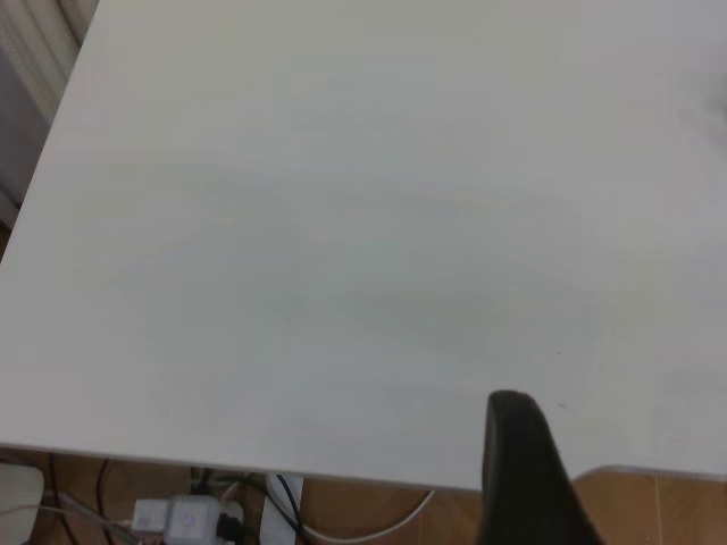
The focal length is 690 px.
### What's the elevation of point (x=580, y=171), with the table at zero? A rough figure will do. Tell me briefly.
Measured up from the table, point (x=580, y=171) is at 0 inches.

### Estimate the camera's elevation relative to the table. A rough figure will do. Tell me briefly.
The lens's height over the table is 19 inches.

